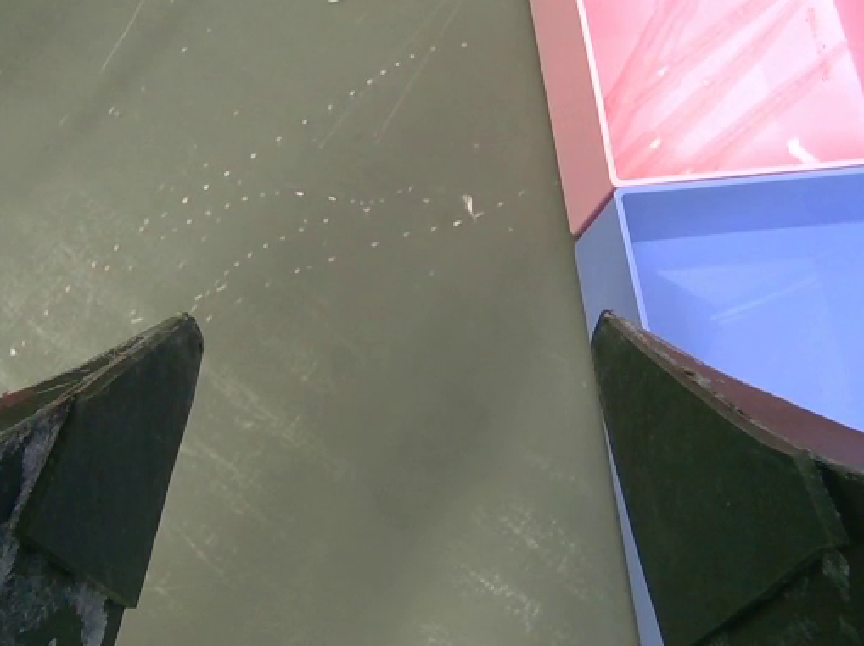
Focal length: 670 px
Q1. In a list sorted by decreasing x-coordinate, would an object exactly at the image centre come before or after the pink tray located at column 746, row 9?
A1. after

Q2. One statement says the pink tray located at column 746, row 9 is right of the image centre; another says it is left. Which should be rejected, the first or the second?
A2. the second

